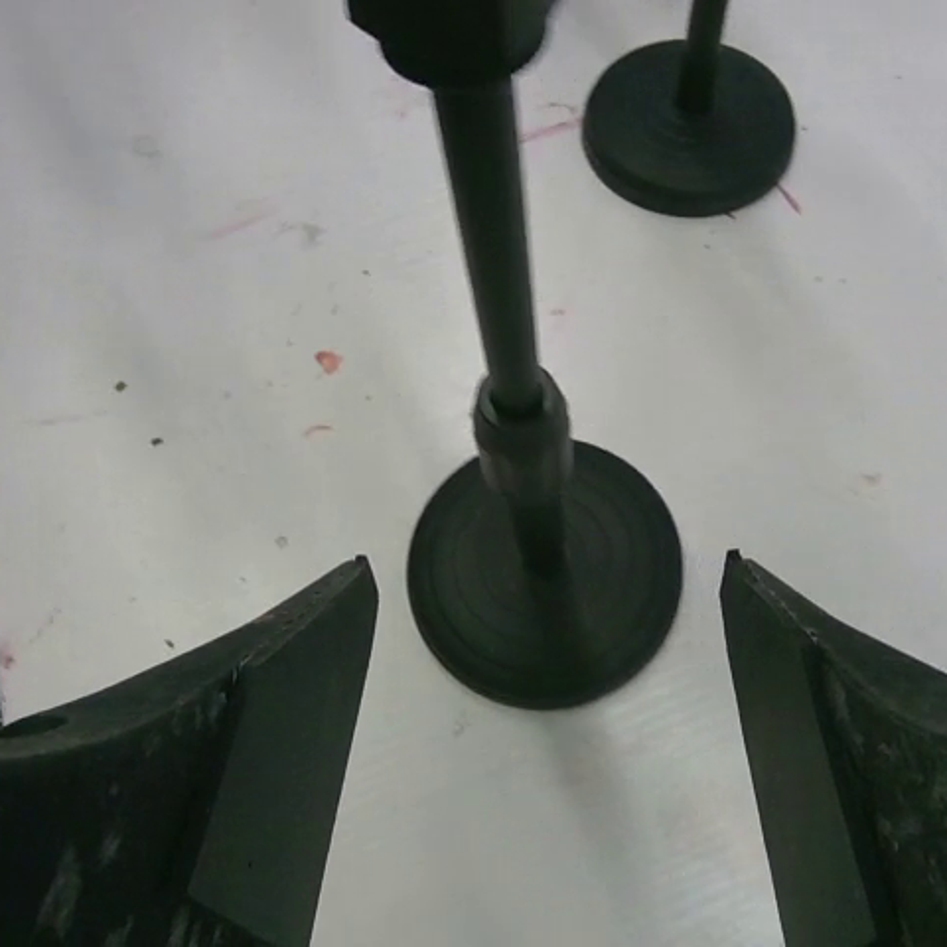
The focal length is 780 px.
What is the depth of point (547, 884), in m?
0.271
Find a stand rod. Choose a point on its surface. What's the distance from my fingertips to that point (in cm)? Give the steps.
Where the fingertips would meet: pixel (547, 580), depth: about 14.9 cm
Stand rod: pixel (476, 117), depth: about 9.6 cm
Ahead = object depth - fingertip depth = 9.6 - 14.9 = -5.3 cm
Right of the fingertips: about -0.7 cm
Down from the fingertips: about -6.5 cm
Straight-line distance = sqrt(ahead^2 + right^2 + down^2) = sqrt((-5.3)^2 + (-0.7)^2 + (-6.5)^2) = 8.4 cm
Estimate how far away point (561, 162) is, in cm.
39.7
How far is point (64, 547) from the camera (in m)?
0.318
